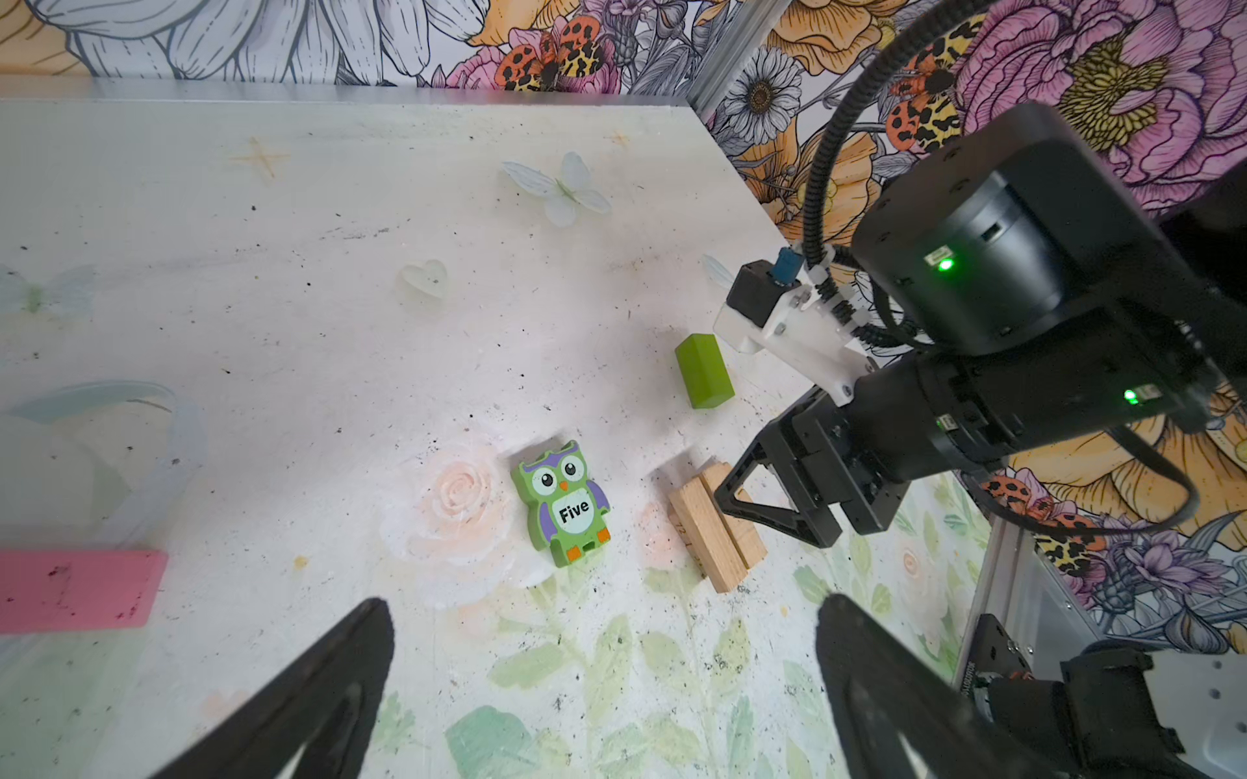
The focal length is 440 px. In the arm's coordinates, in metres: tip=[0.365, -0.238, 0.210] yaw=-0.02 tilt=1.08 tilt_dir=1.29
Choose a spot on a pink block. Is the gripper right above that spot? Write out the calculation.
Pink block: at (101, 598)
Where the gripper would land: (447, 651)
Gap right in the picture ≈ -0.147 m
Gap up in the picture ≈ 0.017 m
Picture right, in the arm's axes = (cos(yaw), sin(yaw)) = (cos(-0.02), sin(-0.02)) = (1.000, -0.020)
Picture up, in the arm's axes = (-sin(yaw), cos(yaw)) = (0.020, 1.000)
Move = gap right × picture right + gap up × picture up = -0.147 × (1.000, -0.020) + 0.017 × (0.020, 1.000) = (-0.147, 0.020) m
Goal = tip + move = (0.365, -0.238) + (-0.147, 0.020) = (0.218, -0.218) m
Distance to move = √((-0.147)² + 0.020²) = 0.148 m
Lined up (within 0.02 m)? 0.148 ≥ 0.02, so no
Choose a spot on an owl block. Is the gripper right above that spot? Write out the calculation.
Owl block: at (565, 498)
Where the gripper would land: (447, 651)
Gap right in the picture ≈ 0.058 m
Gap up in the picture ≈ 0.083 m
Picture right, in the arm's axes = (cos(yaw), sin(yaw)) = (cos(-0.02), sin(-0.02)) = (1.000, -0.020)
Picture up, in the arm's axes = (-sin(yaw), cos(yaw)) = (0.020, 1.000)
Move = gap right × picture right + gap up × picture up = 0.058 × (1.000, -0.020) + 0.083 × (0.020, 1.000) = (0.060, 0.082) m
Goal = tip + move = (0.365, -0.238) + (0.060, 0.082) = (0.425, -0.156) m
Distance to move = √(0.060² + 0.082²) = 0.102 m
Lined up (within 0.02 m)? 0.102 ≥ 0.02, so no
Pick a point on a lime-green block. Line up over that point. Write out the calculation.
Lime-green block: at (699, 355)
Where the gripper would land: (447, 651)
Gap right in the picture ≈ 0.180 m
Gap up in the picture ≈ 0.220 m
Picture right, in the arm's axes = (cos(yaw), sin(yaw)) = (cos(-0.02), sin(-0.02)) = (1.000, -0.020)
Picture up, in the arm's axes = (-sin(yaw), cos(yaw)) = (0.020, 1.000)
Move = gap right × picture right + gap up × picture up = 0.180 × (1.000, -0.020) + 0.220 × (0.020, 1.000) = (0.184, 0.216) m
Goal = tip + move = (0.365, -0.238) + (0.184, 0.216) = (0.549, -0.022) m
Distance to move = √(0.184² + 0.216²) = 0.284 m
Lined up to begin with (within 0.02 m)? 0.284 ≥ 0.02, so no
